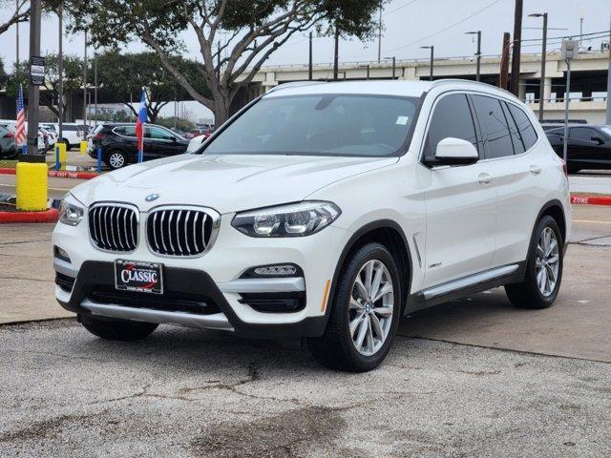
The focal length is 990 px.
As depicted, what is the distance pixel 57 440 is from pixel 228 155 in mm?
2799

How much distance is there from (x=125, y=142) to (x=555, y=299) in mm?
25988

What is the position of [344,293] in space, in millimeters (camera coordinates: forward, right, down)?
(5480, 214, 356)

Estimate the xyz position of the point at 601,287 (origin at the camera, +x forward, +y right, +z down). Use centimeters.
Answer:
(920, 275, 55)

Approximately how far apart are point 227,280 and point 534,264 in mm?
3429

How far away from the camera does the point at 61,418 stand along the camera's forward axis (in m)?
4.68

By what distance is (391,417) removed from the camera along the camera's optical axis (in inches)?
189

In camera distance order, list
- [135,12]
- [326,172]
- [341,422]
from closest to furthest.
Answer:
[341,422]
[326,172]
[135,12]

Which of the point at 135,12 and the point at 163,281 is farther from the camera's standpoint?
the point at 135,12

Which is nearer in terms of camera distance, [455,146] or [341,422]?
[341,422]

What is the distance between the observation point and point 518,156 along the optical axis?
25.3 ft

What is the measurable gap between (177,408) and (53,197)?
15.2 m

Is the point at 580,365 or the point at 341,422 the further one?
the point at 580,365

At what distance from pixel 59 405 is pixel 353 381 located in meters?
1.61

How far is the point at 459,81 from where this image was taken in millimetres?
7367

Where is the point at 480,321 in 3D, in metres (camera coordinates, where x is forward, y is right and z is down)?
(7.57, 1.34, 0.70)

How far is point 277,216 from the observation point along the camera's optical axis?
17.3ft

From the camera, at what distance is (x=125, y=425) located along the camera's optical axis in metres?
4.59

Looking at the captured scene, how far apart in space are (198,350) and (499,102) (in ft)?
10.6

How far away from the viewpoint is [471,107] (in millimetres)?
7289

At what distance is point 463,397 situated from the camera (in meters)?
5.21

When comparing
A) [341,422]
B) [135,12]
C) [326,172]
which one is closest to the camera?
[341,422]

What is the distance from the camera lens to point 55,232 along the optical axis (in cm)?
600
